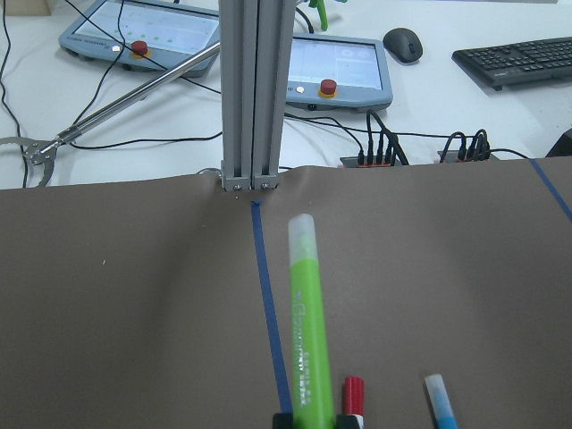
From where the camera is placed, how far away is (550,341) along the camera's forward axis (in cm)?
41.7

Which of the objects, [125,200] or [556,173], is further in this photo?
[556,173]

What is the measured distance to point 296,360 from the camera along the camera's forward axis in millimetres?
173

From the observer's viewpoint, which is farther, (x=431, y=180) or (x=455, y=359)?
(x=431, y=180)

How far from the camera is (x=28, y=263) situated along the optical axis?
0.42 m

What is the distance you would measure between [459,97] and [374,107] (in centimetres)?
21.2

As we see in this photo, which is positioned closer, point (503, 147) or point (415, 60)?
point (503, 147)

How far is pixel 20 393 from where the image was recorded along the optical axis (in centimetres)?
34.4

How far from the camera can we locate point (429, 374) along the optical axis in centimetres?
38.5

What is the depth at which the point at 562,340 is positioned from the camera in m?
0.42

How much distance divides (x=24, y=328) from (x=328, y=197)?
34.3 cm

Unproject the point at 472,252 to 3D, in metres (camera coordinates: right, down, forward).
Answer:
(0.215, 0.042, 0.478)

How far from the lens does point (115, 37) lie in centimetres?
81.1

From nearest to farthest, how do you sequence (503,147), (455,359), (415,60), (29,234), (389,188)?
(455,359), (29,234), (389,188), (503,147), (415,60)

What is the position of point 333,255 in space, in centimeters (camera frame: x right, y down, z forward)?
(5.3, 4.3, 45.7)

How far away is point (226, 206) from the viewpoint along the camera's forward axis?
0.48 meters

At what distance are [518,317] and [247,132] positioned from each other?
1.120 ft

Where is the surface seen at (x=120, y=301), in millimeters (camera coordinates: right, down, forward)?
(-161, 83, 402)

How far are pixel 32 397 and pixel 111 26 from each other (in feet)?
2.43

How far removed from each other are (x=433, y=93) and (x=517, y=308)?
546 mm

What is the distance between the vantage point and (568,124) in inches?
32.67

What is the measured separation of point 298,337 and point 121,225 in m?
0.34

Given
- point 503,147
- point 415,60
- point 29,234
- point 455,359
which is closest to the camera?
point 455,359
